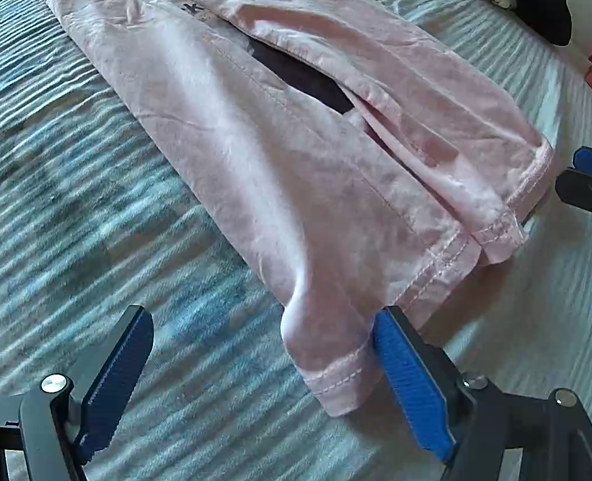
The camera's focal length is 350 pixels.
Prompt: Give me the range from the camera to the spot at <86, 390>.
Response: Approx. 0.065m.

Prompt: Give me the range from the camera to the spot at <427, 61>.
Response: Approx. 0.198m.

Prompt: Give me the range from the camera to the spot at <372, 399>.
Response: Approx. 0.129m.

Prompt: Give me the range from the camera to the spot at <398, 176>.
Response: Approx. 0.151m.

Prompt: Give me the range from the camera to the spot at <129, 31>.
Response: Approx. 0.175m.

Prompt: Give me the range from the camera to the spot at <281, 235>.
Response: Approx. 0.131m.

